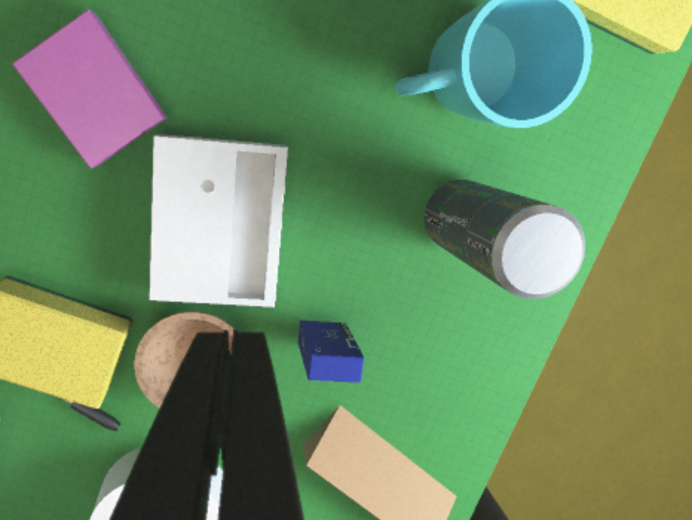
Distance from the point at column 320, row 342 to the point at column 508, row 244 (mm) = 152
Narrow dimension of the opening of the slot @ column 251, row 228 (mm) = 26
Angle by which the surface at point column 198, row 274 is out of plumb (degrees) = 90
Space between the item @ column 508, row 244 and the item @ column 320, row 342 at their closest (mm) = 90
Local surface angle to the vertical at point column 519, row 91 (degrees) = 6
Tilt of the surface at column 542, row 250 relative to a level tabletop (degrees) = 0
